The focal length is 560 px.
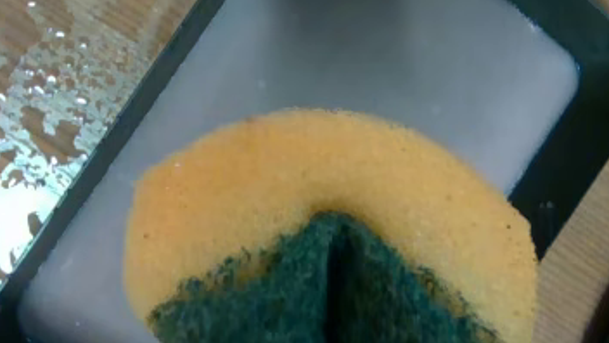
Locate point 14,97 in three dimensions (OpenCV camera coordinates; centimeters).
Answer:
(-12.2, -3.1, 23.6)

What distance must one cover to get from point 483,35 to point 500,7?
1.6 cm

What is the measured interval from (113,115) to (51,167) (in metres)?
0.035

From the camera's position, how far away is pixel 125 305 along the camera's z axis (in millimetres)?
259

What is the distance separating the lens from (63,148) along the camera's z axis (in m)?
0.244

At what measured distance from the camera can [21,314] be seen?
0.250 meters

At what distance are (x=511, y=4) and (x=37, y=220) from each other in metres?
0.242

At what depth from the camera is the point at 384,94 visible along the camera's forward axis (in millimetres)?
266

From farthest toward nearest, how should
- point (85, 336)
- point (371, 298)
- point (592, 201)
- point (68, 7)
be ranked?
point (592, 201) > point (85, 336) > point (68, 7) > point (371, 298)

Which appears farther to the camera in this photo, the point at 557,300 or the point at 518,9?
the point at 557,300

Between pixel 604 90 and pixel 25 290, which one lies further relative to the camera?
pixel 604 90

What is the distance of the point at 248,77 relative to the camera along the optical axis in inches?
9.91

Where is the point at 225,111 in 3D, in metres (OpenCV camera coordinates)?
(-0.035, -0.027, 0.253)

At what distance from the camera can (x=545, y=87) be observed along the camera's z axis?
281 mm

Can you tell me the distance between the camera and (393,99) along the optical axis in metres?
0.267

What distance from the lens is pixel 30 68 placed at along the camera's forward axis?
9.26 inches

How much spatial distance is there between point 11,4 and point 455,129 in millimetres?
208

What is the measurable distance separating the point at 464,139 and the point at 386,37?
0.065m

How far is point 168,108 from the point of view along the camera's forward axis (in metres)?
0.248

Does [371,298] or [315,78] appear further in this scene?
[315,78]

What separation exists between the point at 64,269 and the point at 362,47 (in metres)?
0.166

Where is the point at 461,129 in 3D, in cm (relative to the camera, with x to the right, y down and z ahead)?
(7.8, -2.1, 27.7)

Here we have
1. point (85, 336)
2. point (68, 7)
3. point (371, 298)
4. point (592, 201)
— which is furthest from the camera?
point (592, 201)
